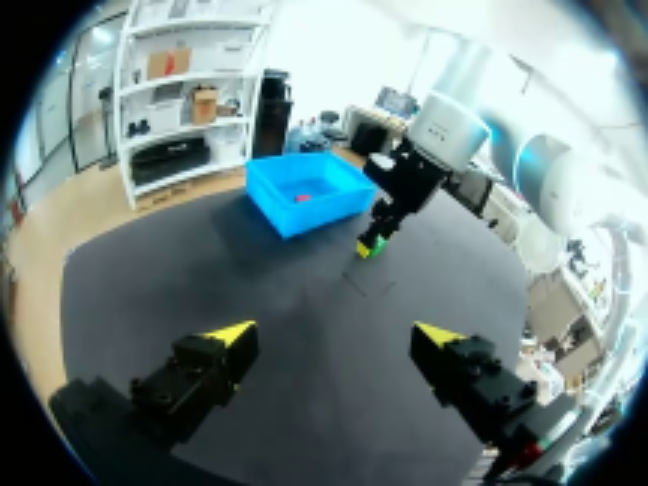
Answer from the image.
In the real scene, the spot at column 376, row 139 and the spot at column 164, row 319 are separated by 316 cm, point to point.
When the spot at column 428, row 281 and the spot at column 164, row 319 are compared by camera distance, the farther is the spot at column 428, row 281.
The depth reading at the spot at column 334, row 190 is 50 cm.
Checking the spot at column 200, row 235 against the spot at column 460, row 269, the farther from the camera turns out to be the spot at column 460, row 269.
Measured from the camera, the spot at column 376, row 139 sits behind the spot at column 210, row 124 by 159 cm.
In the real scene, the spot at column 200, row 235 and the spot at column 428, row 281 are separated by 41 cm, point to point.
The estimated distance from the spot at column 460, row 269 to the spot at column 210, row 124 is 168 cm.
